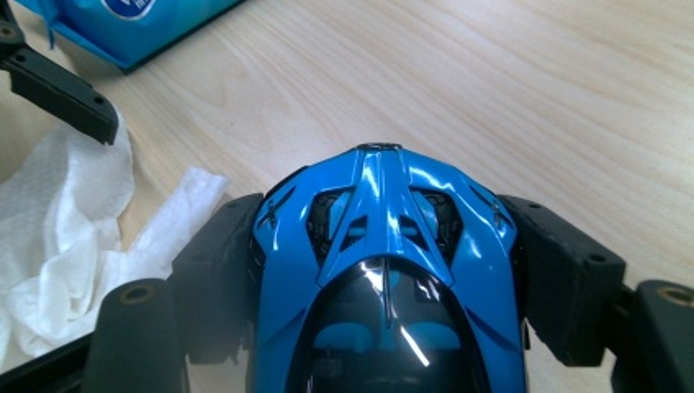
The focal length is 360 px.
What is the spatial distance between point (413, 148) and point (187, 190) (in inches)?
3.97

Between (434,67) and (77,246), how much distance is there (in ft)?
0.596

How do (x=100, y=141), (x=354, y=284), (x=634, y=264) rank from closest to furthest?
(x=354, y=284), (x=634, y=264), (x=100, y=141)

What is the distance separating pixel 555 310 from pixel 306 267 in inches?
2.05

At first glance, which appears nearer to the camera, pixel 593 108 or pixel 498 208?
pixel 498 208

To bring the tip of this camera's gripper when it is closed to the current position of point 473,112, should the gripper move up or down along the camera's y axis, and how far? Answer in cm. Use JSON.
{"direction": "up", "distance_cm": 4.7}

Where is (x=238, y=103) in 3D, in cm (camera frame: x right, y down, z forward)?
(-5.8, -4.9, 19.0)

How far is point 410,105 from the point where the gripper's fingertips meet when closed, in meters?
0.087

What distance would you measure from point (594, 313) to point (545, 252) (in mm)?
14

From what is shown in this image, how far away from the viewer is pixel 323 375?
0.221 feet

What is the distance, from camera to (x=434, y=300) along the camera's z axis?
0.070 m

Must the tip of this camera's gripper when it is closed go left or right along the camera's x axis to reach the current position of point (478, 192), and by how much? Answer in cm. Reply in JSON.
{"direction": "right", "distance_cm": 2.2}

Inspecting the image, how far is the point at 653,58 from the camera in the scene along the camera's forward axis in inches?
6.97

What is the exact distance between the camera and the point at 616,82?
0.565ft

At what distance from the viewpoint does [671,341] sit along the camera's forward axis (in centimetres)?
5.0

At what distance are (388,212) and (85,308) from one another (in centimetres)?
12.6

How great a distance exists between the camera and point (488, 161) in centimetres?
15.9

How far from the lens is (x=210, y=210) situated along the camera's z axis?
14.5 cm

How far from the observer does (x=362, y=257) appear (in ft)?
0.235

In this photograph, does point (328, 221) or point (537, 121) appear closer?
point (328, 221)

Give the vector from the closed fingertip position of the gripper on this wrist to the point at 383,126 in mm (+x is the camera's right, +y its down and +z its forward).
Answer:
(9, -40, 61)

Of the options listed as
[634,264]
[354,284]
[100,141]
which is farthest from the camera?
[100,141]

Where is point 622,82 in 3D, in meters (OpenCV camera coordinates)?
(0.135, -0.055, 0.172)

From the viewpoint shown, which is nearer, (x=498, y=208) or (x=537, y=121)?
(x=498, y=208)

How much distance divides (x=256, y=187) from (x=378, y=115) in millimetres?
69

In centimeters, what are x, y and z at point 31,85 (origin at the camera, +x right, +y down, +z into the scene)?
(-12.0, -4.2, 13.5)

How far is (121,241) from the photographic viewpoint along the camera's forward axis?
0.158m
